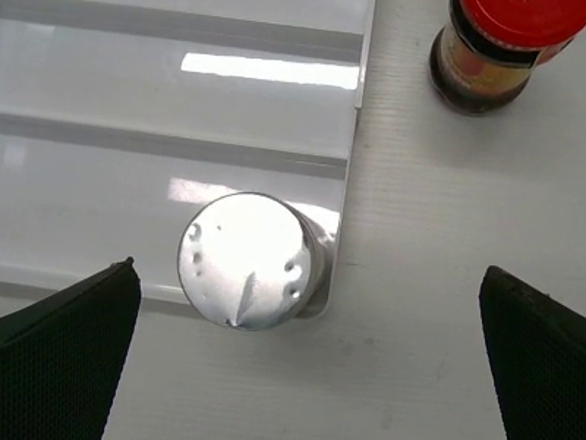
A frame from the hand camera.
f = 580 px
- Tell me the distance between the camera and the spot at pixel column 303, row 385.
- 0.383 meters
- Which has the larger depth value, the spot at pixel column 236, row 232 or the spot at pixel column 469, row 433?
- the spot at pixel column 469, row 433
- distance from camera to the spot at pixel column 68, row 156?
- 0.407 meters
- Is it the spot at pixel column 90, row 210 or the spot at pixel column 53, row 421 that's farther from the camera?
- the spot at pixel column 90, row 210
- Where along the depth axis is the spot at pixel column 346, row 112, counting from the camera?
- 0.388 meters
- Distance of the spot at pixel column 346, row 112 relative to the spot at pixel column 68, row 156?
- 0.195 meters
